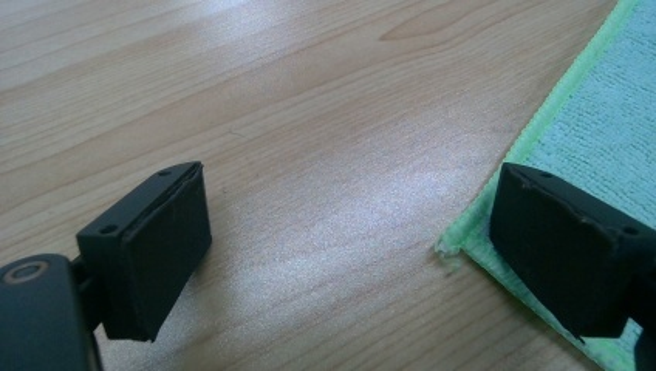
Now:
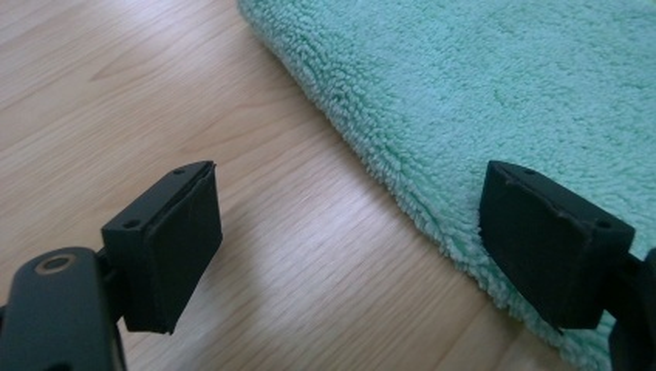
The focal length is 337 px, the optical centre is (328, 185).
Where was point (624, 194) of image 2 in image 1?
out of view
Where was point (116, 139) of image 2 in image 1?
[418, 104]
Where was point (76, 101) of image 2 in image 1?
[368, 57]
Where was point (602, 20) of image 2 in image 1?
out of view
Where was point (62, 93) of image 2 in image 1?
[352, 46]
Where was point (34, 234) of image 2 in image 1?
[351, 181]
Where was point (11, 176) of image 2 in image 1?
[316, 118]
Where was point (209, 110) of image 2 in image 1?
[509, 94]
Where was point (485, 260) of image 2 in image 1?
moved
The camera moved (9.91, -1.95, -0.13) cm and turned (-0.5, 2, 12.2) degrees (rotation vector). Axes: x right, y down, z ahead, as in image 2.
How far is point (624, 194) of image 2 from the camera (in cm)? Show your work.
Match in image 1: out of view, so can't triangulate
Estimated depth ≈ 9.1 cm
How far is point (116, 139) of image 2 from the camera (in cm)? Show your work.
Match in image 1: (418, 104)
Lens distortion: small
Without the rotation = (418, 104) rotated by (0.5, -2, -12.2) degrees = (387, 86)
Disparity in x = 387 − 116 = 271 px
Pixels from centre = 387 − 328 = 59 px
Depth = (focal length × move right − pixels from centre × move ahead) / disparity = (337 × 9.91 − 59 × (-0.13)) / 271 = (3339.67 − (-7.67)) / 271 = 3347.34 / 271 = 12.4 cm
